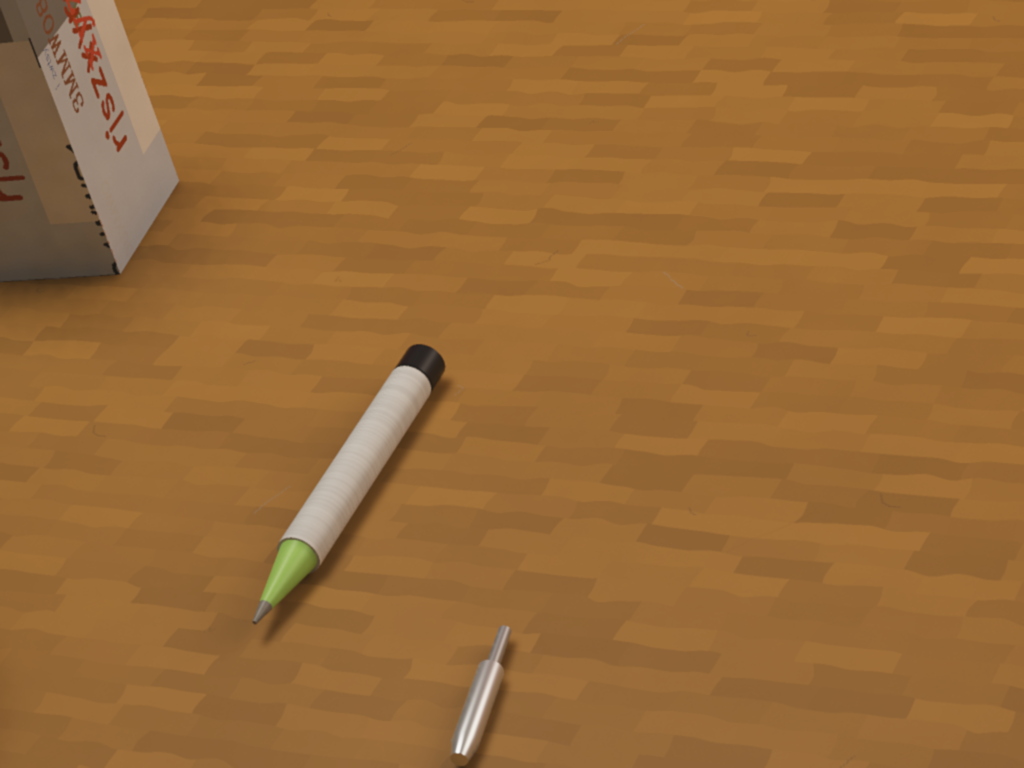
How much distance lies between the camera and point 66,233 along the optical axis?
113.9 centimetres

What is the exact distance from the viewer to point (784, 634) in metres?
0.881

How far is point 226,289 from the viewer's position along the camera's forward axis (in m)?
1.117

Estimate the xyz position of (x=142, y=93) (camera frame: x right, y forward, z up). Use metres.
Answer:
(-0.139, 1.167, 0.110)

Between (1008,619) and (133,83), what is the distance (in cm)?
44.6

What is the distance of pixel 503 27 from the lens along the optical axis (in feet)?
4.038

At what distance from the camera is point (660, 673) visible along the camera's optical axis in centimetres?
88.1

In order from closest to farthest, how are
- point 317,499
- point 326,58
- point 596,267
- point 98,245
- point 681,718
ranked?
point 681,718
point 317,499
point 596,267
point 98,245
point 326,58

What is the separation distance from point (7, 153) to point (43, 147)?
0.051 ft

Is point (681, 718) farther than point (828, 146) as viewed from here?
No

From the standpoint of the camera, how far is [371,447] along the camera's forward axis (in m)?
0.988

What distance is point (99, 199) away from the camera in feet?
3.712

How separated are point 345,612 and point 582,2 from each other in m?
0.373

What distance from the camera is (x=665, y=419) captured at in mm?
982

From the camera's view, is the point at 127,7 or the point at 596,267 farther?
the point at 127,7

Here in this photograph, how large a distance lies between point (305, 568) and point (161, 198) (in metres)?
0.268

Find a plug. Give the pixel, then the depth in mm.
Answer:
(479,701), 879 mm

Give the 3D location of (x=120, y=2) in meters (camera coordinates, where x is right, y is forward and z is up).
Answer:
(-0.170, 1.340, 0.165)
